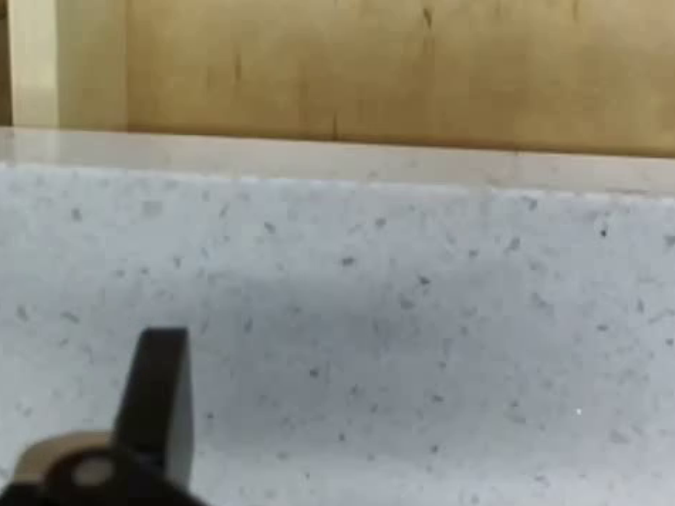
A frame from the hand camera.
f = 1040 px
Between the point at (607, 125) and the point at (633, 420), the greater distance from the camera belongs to the point at (607, 125).
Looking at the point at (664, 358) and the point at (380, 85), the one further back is the point at (380, 85).
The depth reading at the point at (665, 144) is 37 cm.
